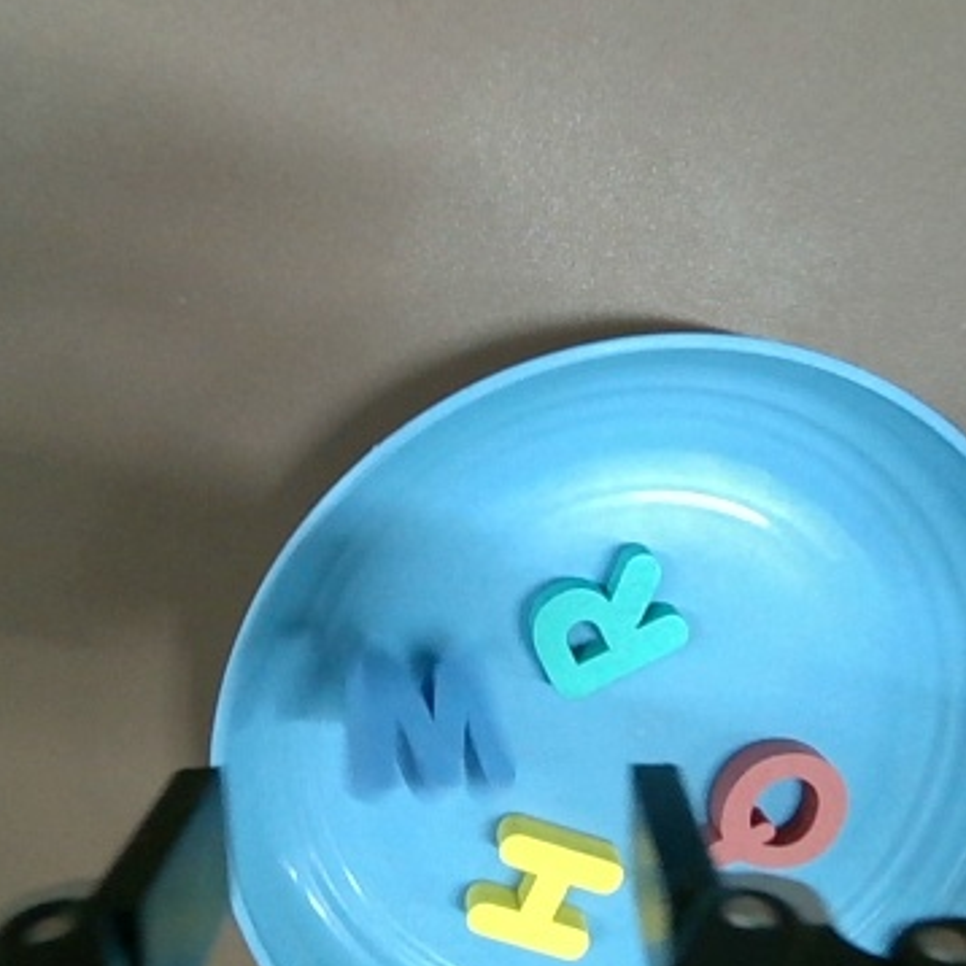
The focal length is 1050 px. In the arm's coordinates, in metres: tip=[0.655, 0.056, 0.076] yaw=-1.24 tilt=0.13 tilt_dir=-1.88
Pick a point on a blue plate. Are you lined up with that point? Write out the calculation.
Blue plate: pixel (859, 576)
Spot straight below the gripper: (411, 626)
Gap right in the picture ≈ 0.107 m
Gap up in the picture ≈ 0.006 m
Picture right, in the arm's axes = (cos(yaw), sin(yaw)) = (cos(-1.24), sin(-1.24)) = (0.325, -0.946)
Picture up, in the arm's axes = (-sin(yaw), cos(yaw)) = (0.946, 0.325)
Move = gap right × picture right + gap up × picture up = 0.107 × (0.325, -0.946) + 0.006 × (0.946, 0.325) = (0.040, -0.099) m
Target = tip + move = (0.655, 0.056) + (0.040, -0.099) = (0.695, -0.043) m
Length of the move = √(0.040² + (-0.099)²) = 0.107 m
Lined up (within 0.02 m)? 0.107 ≥ 0.02, so no
